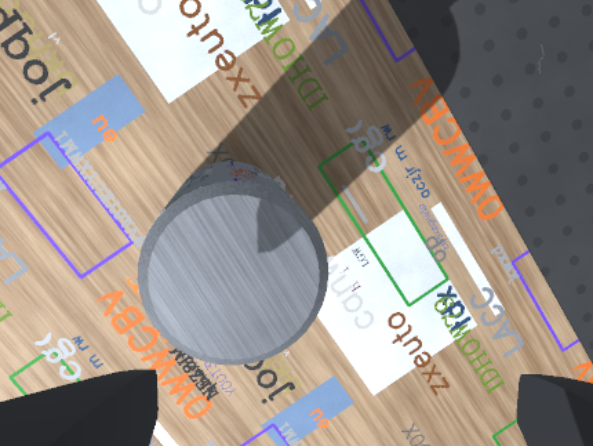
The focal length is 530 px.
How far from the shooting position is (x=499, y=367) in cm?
33.7

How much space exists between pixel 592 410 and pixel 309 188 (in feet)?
0.69

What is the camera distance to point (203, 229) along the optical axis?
0.17 m

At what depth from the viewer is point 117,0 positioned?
0.27 m

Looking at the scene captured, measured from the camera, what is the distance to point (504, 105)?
1.012ft

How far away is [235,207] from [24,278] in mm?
176

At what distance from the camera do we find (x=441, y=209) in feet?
1.03

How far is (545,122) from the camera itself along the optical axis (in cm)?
31.3

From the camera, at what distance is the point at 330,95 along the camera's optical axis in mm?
293

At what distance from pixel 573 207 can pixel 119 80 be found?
10.80 inches

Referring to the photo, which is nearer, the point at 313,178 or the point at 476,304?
the point at 313,178

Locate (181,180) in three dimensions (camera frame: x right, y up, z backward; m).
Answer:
(-0.063, 0.024, -0.290)

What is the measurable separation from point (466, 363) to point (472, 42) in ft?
0.64

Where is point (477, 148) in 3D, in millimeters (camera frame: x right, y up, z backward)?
(106, 43, -311)

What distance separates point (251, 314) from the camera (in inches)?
7.14

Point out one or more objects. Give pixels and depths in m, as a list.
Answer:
- can (232, 267): 0.178 m

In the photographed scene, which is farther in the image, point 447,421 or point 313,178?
point 447,421
